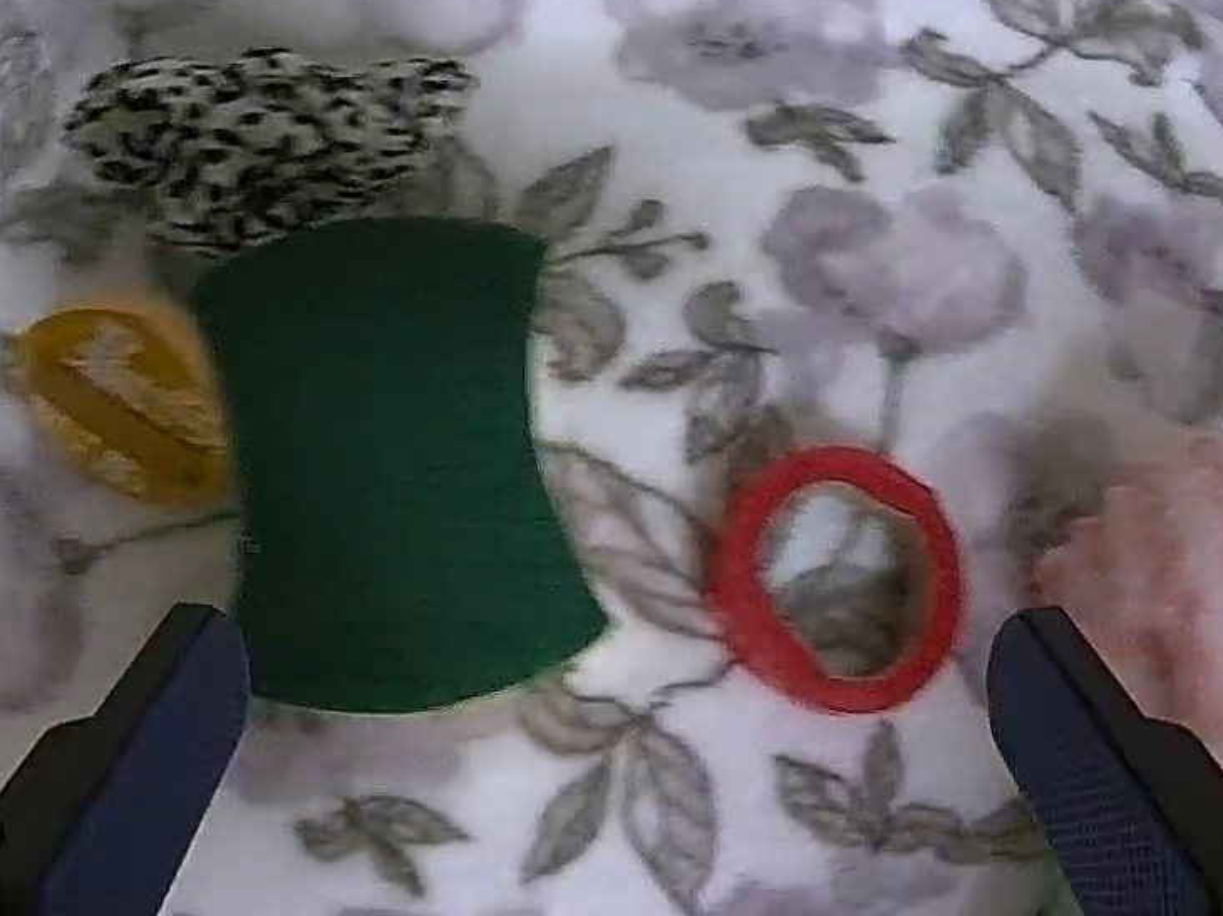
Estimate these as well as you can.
To reach the green sponge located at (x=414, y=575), which vertical direction in the picture must the spotted scrunchie travel?
Down.
With fingers that open to 13 cm, is the green sponge too wide for the gripper to close around it? Yes or no?
No.
Which lateral direction should the spotted scrunchie be displaced in so that it is horizontally centred in the frame, the camera remaining stationary?
Right.
